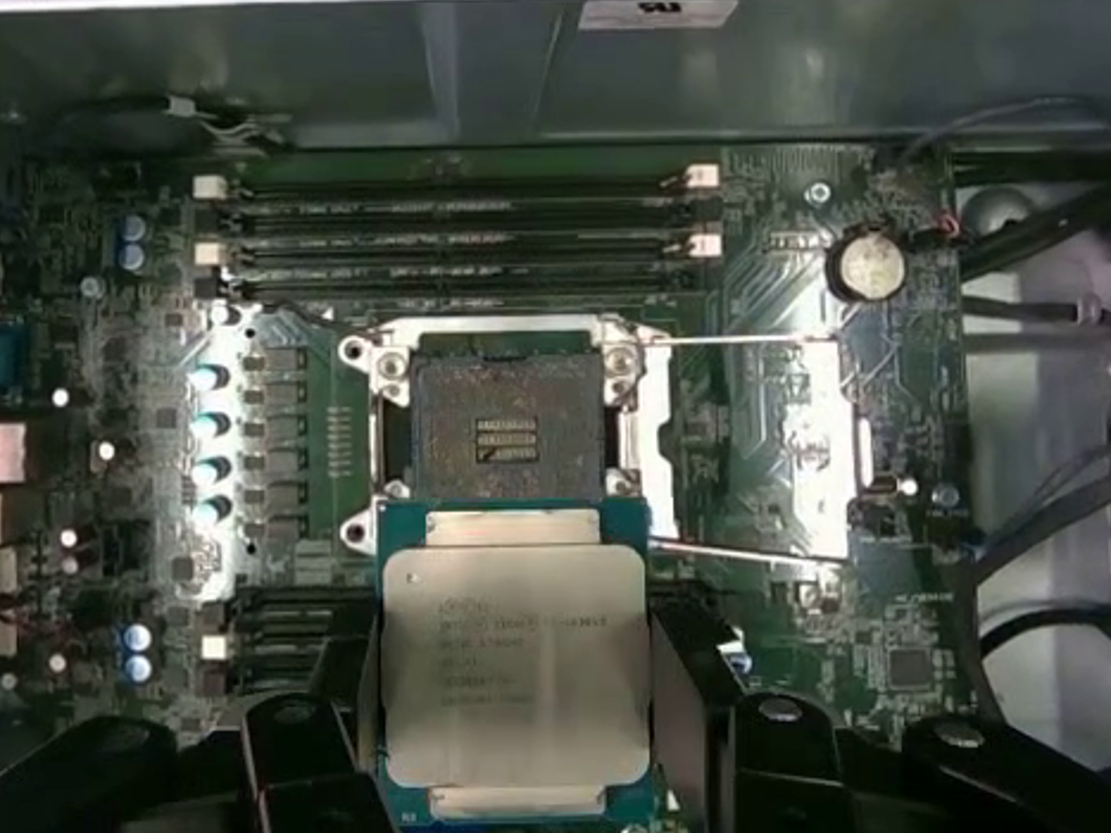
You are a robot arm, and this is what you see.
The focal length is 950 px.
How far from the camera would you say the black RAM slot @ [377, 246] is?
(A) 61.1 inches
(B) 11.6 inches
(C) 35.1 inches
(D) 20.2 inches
B
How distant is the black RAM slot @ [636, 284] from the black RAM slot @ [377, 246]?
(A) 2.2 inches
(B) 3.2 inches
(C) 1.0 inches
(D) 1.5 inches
B
